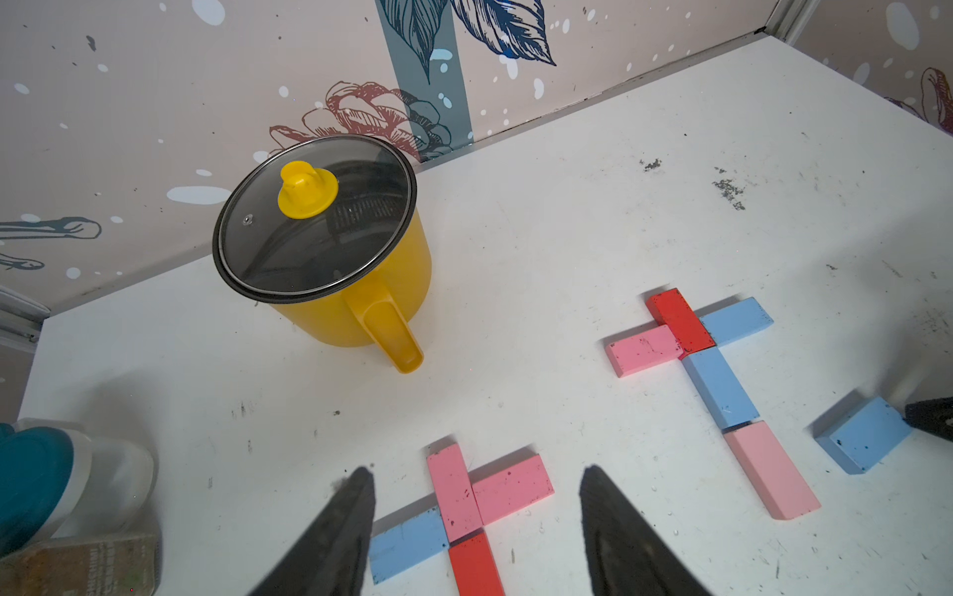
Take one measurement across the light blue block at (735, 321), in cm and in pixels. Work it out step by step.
Real size ~ 5.8 cm
Edges: (709, 332), (763, 310)
Apparent size = sqrt((763 - 709)**2 + (332 - 310)**2) = 58 px
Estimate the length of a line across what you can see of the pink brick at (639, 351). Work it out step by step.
Real size ~ 6.5 cm
Edges: (611, 362), (676, 339)
Apparent size = sqrt((676 - 611)**2 + (362 - 339)**2) = 69 px
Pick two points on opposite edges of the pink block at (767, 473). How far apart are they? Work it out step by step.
Real size ~ 3.4 cm
Edges: (752, 483), (790, 459)
Apparent size = sqrt((790 - 752)**2 + (483 - 459)**2) = 45 px
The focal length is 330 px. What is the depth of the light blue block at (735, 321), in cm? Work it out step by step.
Distance from the camera = focal length * real size / apparent size = 330 * 5.8 / 58 = 33.0 cm
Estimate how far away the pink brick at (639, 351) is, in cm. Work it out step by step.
Distance from the camera = focal length * real size / apparent size = 330 * 6.5 / 69 = 31.1 cm
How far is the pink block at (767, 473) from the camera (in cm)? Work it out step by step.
Distance from the camera = focal length * real size / apparent size = 330 * 3.4 / 45 = 24.9 cm
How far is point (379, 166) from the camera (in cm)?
29.5
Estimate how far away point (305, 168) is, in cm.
25.6
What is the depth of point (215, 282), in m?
0.412
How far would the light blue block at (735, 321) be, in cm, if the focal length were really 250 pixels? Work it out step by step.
Distance from the camera = focal length * real size / apparent size = 250 * 5.8 / 58 = 25.0 cm
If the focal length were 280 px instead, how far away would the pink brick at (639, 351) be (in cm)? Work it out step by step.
Distance from the camera = focal length * real size / apparent size = 280 * 6.5 / 69 = 26.4 cm
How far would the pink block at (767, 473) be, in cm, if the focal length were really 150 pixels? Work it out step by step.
Distance from the camera = focal length * real size / apparent size = 150 * 3.4 / 45 = 11.3 cm
